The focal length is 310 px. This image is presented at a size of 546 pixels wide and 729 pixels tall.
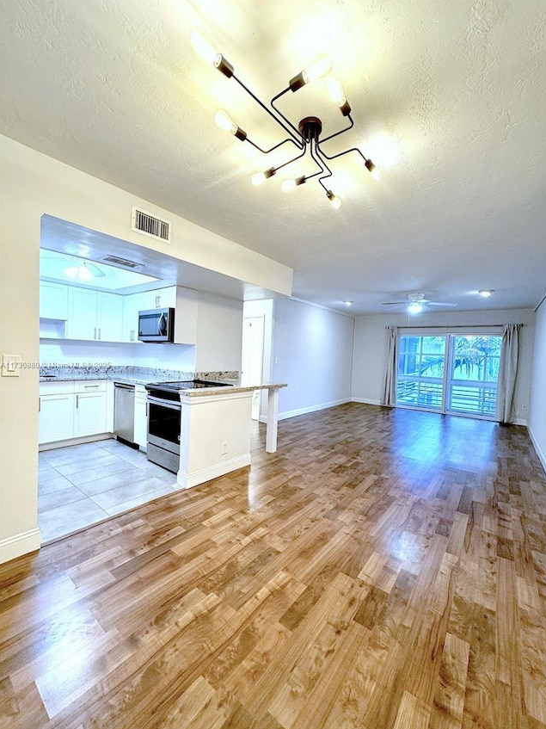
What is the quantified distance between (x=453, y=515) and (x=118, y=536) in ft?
9.35

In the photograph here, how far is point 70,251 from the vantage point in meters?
2.83

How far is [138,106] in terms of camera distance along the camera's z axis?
153 cm

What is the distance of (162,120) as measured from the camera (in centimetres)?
162

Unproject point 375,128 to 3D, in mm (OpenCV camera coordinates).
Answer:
(539, -1241, 1612)

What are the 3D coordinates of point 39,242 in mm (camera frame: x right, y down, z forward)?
(-1500, -783, 1964)

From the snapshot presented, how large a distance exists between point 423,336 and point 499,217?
5.98 meters

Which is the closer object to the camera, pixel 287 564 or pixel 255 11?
pixel 255 11

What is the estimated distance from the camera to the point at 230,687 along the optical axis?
1.27 metres

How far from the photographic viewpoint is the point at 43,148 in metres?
1.90

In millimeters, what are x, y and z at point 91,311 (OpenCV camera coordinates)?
(-2693, -778, 4541)

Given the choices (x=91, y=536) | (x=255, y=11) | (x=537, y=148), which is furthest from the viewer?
(x=91, y=536)

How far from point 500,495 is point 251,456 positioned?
112 inches

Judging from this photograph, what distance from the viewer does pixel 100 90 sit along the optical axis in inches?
57.2

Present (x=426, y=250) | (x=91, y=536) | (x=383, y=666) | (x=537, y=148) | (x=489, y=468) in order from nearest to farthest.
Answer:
(x=383, y=666) → (x=537, y=148) → (x=91, y=536) → (x=426, y=250) → (x=489, y=468)

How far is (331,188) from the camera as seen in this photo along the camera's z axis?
7.17ft

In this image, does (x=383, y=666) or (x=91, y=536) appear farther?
(x=91, y=536)

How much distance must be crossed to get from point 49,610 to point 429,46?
3.09 meters

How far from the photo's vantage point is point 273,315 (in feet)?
19.5

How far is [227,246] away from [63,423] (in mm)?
3133

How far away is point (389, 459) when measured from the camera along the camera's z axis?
4.29m

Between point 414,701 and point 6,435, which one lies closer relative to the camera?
point 414,701

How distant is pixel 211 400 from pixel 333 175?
2269 millimetres
